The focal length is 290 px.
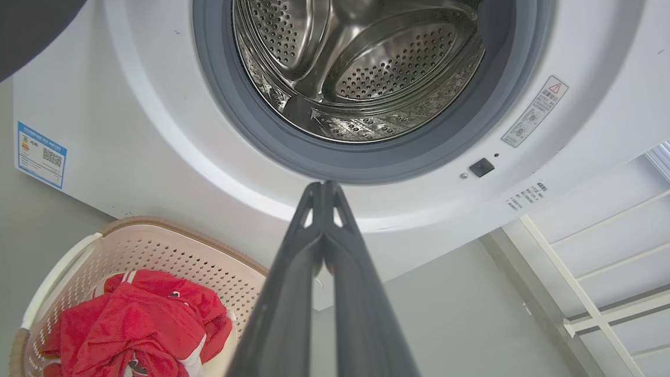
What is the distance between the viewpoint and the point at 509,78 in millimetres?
287

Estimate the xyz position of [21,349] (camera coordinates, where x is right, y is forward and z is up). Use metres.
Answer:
(-0.297, 0.252, -0.154)

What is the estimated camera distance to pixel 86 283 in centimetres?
39.2

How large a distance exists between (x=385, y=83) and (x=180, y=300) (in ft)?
2.081

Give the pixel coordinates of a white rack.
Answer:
(611,297)

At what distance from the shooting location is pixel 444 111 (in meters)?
0.384

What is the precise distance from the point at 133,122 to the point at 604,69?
51.4 cm

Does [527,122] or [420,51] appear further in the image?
[420,51]

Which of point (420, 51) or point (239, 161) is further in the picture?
point (420, 51)

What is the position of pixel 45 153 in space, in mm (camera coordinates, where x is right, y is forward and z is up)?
(-419, 387, 50)

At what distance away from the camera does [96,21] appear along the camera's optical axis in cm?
26.0

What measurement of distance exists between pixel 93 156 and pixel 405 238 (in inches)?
18.23

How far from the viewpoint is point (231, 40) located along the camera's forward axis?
1.133 ft

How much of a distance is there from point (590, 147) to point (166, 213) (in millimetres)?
573

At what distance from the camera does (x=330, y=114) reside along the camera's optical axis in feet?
2.399

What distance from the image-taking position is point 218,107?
0.340 meters

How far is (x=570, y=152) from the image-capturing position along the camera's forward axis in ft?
1.050
